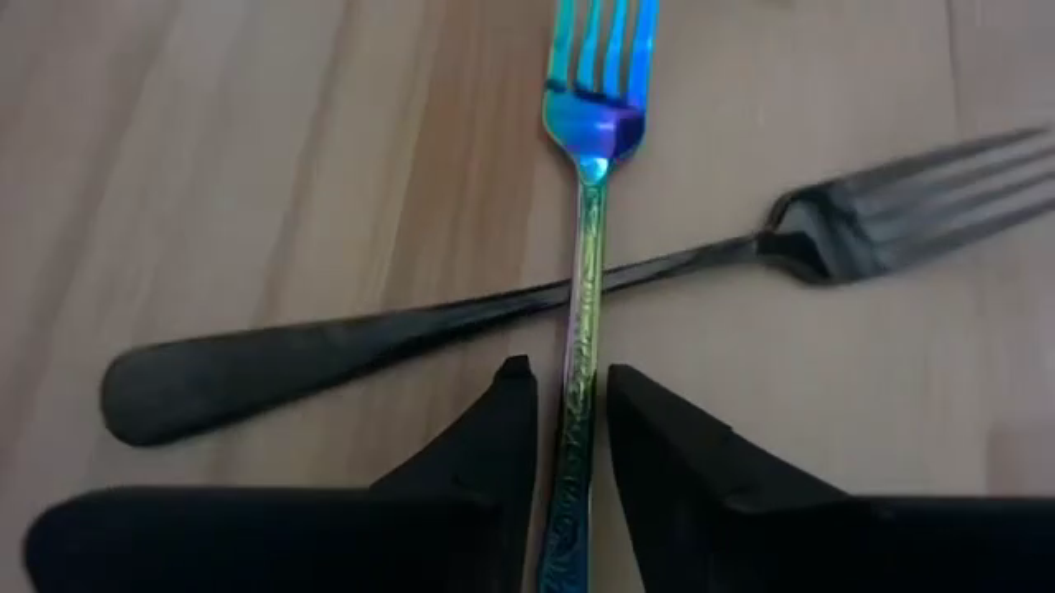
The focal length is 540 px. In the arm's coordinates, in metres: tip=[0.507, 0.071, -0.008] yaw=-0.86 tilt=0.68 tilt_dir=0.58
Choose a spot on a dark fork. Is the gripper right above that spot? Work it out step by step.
Dark fork: at (493, 313)
Where the gripper would land: (580, 395)
Error right in the picture ≈ -0.018 m
Error up in the picture ≈ 0.014 m
Picture right, in the arm's axes = (cos(yaw), sin(yaw)) = (cos(-0.86), sin(-0.86)) = (0.652, -0.758)
Picture up, in the arm's axes = (-sin(yaw), cos(yaw)) = (0.758, 0.652)
Move = error right × picture right + error up × picture up = -0.018 × (0.652, -0.758) + 0.014 × (0.758, 0.652) = (-0.001, 0.023) m
Goal = tip + move = (0.507, 0.071) + (-0.001, 0.023) = (0.506, 0.094) m
Distance to move = √((-0.001)² + 0.023²) = 0.023 m
Lined up (within 0.02 m)? 0.023 ≥ 0.02, so no
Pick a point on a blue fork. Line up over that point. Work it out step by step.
Blue fork: at (581, 247)
Where the gripper would land: (580, 395)
Error right in the picture ≈ -0.003 m
Error up in the picture ≈ 0.026 m
Picture right, in the arm's axes = (cos(yaw), sin(yaw)) = (cos(-0.86), sin(-0.86)) = (0.652, -0.758)
Picture up, in the arm's axes = (-sin(yaw), cos(yaw)) = (0.758, 0.652)
Move = error right × picture right + error up × picture up = -0.003 × (0.652, -0.758) + 0.026 × (0.758, 0.652) = (0.018, 0.019) m
Goal = tip + move = (0.507, 0.071) + (0.018, 0.019) = (0.525, 0.090) m
Distance to move = √(0.018² + 0.019²) = 0.026 m
Lined up before the move (within 0.02 m)? 0.026 ≥ 0.02, so no
